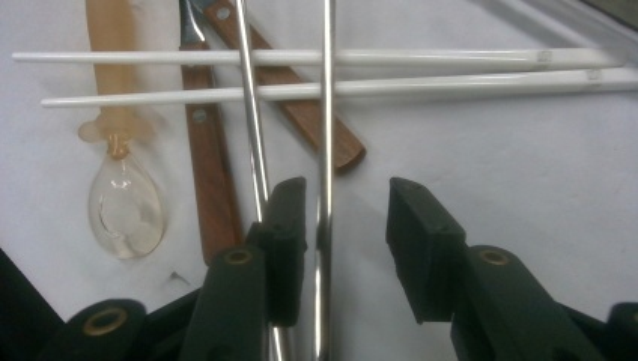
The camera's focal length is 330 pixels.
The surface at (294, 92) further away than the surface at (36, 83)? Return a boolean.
False
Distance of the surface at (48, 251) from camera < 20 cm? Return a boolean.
True
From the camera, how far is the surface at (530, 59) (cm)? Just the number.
13.3
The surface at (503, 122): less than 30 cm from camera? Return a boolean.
True
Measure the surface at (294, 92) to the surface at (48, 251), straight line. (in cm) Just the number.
13.0
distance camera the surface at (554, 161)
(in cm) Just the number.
12.6
